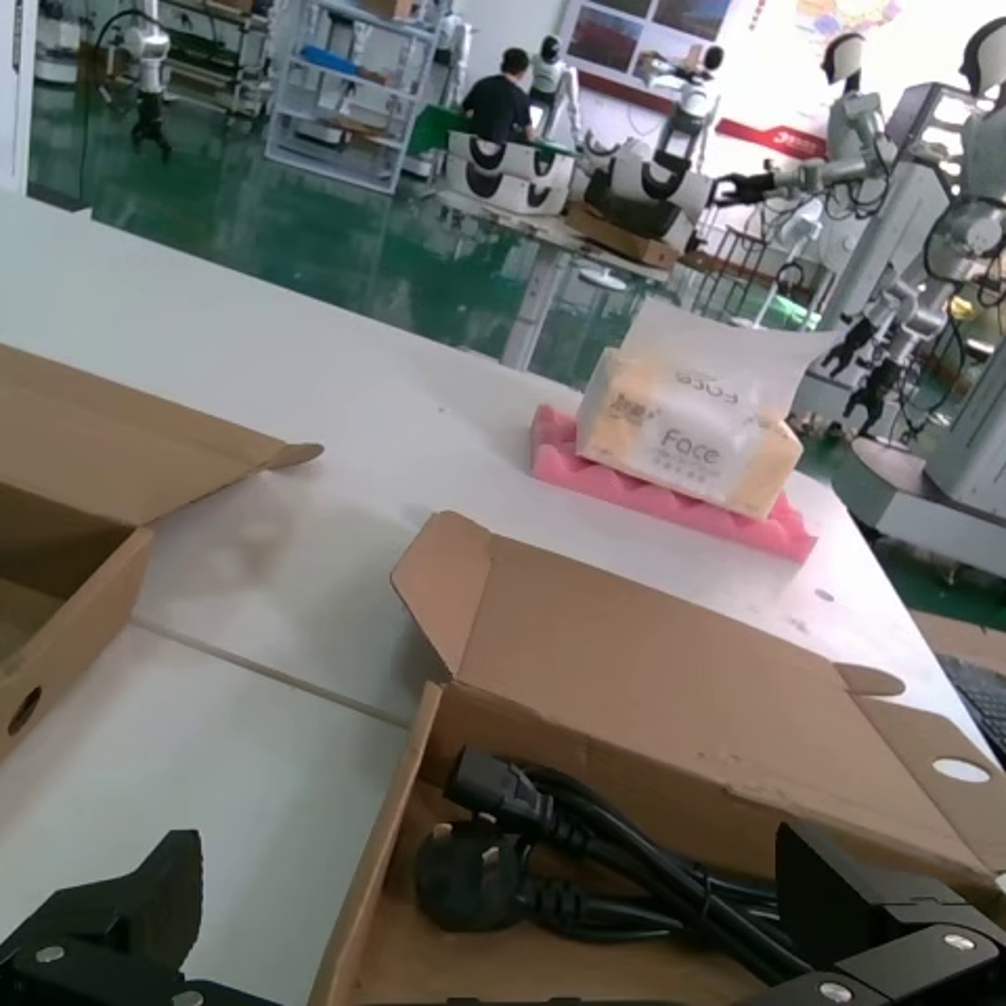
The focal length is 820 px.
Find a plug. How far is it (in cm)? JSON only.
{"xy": [468, 864], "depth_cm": 27.2}
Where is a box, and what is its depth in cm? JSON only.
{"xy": [45, 466], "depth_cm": 39.2}
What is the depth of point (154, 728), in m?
0.328
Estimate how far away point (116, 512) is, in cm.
36.4
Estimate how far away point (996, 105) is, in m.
2.169
